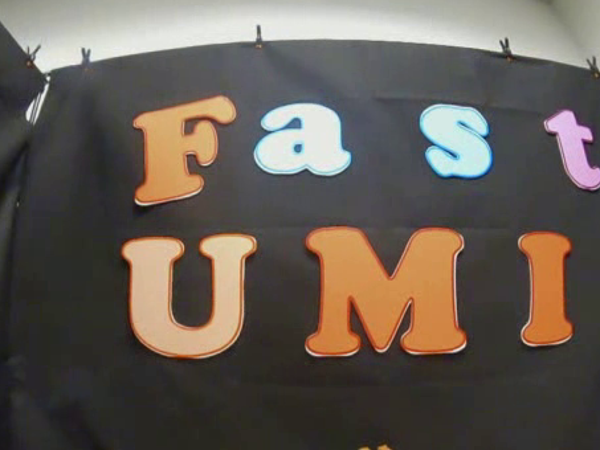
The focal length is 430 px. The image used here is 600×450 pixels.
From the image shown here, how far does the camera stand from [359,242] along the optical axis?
960 millimetres

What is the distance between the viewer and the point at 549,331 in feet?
2.923

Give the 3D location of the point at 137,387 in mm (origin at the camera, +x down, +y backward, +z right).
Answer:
(399, -832, -352)

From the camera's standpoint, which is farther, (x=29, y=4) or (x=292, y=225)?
(x=29, y=4)

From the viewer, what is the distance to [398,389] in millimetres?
839

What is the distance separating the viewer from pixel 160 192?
1010 millimetres

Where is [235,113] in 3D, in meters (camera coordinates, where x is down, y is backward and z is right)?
(-0.343, -1.106, -0.163)

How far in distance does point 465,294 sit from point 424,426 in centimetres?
34.6

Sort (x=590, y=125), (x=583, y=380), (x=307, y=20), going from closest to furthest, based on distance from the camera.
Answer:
(x=583, y=380) → (x=590, y=125) → (x=307, y=20)

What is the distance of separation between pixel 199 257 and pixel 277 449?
513mm

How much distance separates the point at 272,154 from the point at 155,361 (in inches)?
24.52

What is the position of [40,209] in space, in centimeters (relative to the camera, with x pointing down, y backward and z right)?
(-6.8, -99.0, -66.9)

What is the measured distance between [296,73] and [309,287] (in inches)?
27.37

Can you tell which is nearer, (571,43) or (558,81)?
(558,81)

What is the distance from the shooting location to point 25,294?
2.966 ft

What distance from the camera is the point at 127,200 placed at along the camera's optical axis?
1.002m

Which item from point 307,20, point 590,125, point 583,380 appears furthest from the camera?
point 307,20

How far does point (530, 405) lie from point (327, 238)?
2.159 ft

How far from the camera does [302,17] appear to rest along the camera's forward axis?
4.680 feet

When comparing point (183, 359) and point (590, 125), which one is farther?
point (590, 125)

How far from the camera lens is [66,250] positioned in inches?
37.37

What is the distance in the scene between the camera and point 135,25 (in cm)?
140.7

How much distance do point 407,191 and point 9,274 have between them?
101.4cm
